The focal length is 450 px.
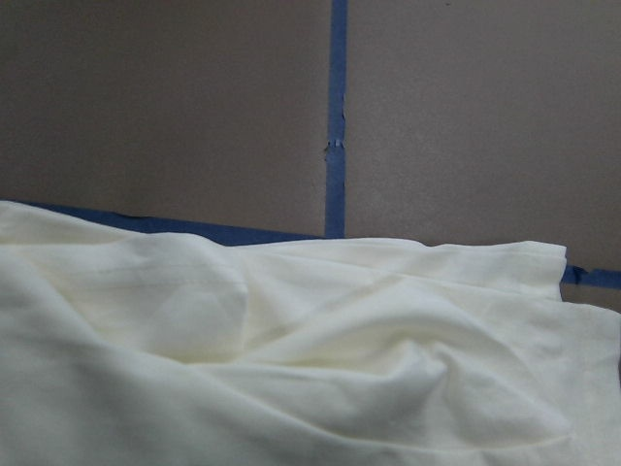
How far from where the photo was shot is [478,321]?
20.7 centimetres

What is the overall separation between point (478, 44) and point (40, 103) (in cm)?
26.1

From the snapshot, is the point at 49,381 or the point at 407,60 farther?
the point at 407,60

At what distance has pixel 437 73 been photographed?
0.276 m

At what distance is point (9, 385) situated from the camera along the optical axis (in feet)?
0.524

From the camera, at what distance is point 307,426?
0.177 metres

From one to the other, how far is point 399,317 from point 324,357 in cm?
3.9

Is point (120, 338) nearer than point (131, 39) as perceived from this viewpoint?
Yes

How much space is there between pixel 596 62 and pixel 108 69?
12.23 inches

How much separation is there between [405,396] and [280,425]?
0.175 feet

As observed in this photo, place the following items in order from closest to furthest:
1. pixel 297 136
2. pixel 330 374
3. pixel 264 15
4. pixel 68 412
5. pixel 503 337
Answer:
pixel 68 412, pixel 330 374, pixel 503 337, pixel 297 136, pixel 264 15

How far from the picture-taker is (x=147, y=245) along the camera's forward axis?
0.193 m

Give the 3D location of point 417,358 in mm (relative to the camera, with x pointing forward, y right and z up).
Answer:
(196, 46, -56)

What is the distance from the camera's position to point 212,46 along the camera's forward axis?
10.12 inches

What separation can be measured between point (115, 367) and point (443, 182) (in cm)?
18.1

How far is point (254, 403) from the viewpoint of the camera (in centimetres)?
17.7

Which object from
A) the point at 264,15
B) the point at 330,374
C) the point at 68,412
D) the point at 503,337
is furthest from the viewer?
the point at 264,15

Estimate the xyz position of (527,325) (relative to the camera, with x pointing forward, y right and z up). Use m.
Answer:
(0.210, 0.101, -0.044)

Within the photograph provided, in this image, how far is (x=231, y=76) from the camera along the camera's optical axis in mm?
250

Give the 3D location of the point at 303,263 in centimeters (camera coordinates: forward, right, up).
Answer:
(20.3, -0.4, -1.5)

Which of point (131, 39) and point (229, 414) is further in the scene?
point (131, 39)

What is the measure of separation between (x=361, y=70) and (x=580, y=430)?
0.216m

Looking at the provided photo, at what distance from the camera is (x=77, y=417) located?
0.160m
